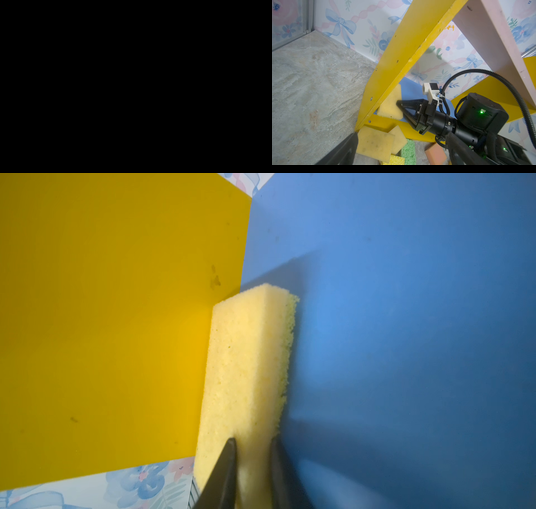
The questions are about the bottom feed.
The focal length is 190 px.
### how far is the yellow sponge at pixel (249, 362) in front of gripper along the direction its pointing
I need it in metres. Digits only.
0.012

### What two moves in the plane perpendicular to the gripper's axis would put the TCP in line with the yellow sponge at pixel (249, 362), in metres?
left by 0.001 / up by 0.040

